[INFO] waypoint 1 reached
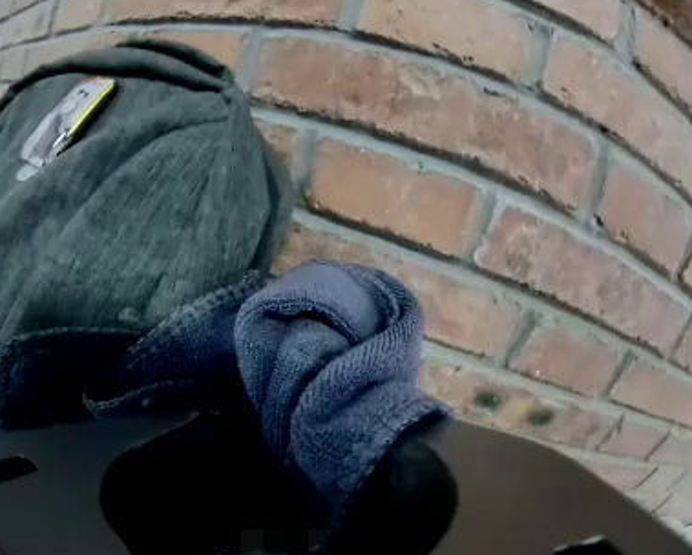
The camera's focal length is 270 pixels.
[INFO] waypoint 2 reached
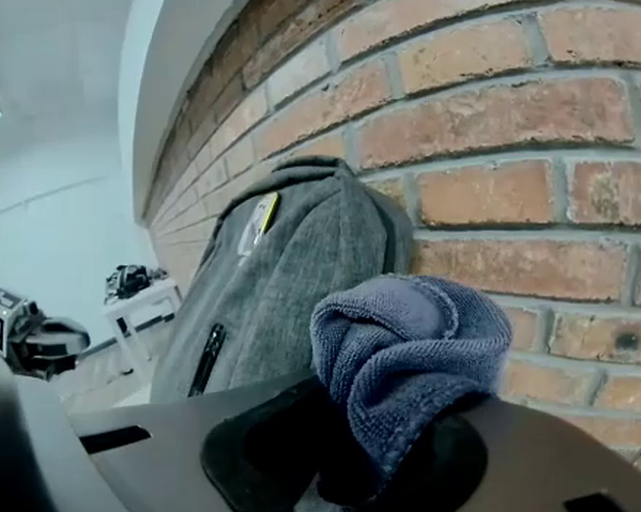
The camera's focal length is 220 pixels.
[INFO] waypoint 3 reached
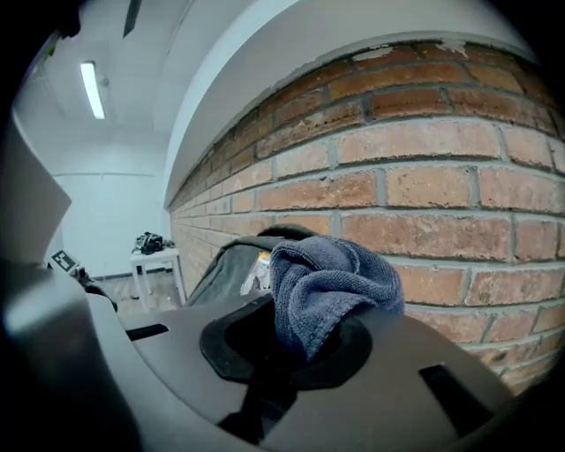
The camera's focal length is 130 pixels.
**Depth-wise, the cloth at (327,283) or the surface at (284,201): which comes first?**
It's the cloth at (327,283).

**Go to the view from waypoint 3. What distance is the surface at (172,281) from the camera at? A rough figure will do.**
The surface at (172,281) sits about 189 centimetres away.

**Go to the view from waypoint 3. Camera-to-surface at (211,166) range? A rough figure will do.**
48 centimetres.

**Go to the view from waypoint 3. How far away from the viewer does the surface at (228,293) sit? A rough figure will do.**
That's 18 centimetres.

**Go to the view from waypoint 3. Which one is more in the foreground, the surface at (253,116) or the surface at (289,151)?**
Should be the surface at (289,151).

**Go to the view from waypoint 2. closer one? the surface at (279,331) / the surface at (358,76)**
The surface at (279,331) sits closer.

